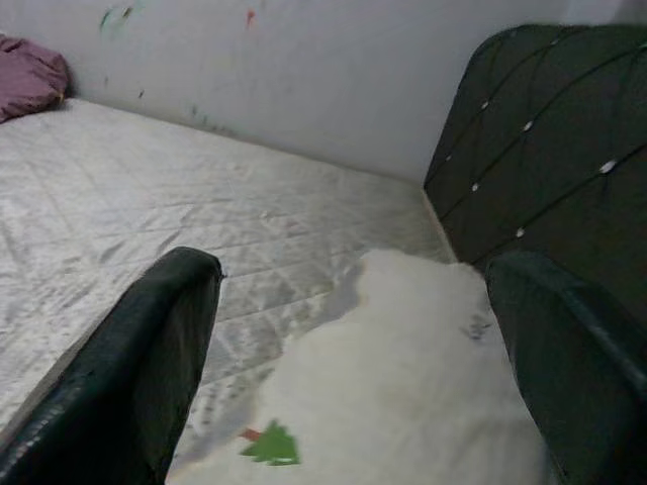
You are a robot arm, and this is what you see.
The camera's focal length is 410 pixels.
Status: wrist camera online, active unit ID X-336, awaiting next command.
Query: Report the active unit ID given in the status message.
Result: The active unit ID is X-336.
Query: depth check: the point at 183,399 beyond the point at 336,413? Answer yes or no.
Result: no
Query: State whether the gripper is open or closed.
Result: The gripper is open.
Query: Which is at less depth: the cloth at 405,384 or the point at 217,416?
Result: the cloth at 405,384
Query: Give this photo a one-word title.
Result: Bed
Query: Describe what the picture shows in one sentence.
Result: Two dark gripper fingers reach over a bed with a pale quilted surface, a white pillow-like item bearing a green tree shape, a dark tufted headboard and a marked wall behind.
